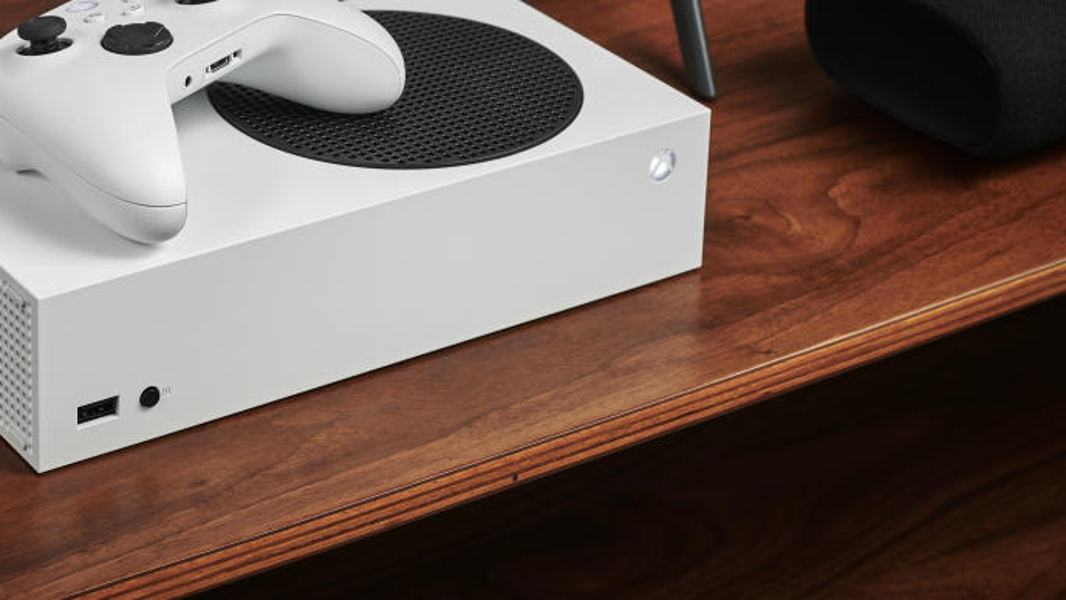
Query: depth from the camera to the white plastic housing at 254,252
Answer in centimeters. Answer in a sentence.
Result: Along the camera's viewing axis, the white plastic housing at 254,252 is 92.4cm out.
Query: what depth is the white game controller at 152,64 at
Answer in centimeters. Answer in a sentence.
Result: Relative to the camera, the white game controller at 152,64 sits at a depth of 94.7cm.
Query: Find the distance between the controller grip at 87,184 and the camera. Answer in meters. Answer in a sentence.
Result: In this image, the depth of the controller grip at 87,184 is roughly 0.913m.
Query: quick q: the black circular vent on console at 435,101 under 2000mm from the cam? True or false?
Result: true
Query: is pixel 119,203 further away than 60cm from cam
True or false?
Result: true
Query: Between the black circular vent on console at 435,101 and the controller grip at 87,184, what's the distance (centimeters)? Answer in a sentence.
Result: The Euclidean distance from the black circular vent on console at 435,101 to the controller grip at 87,184 measures 16.9cm.
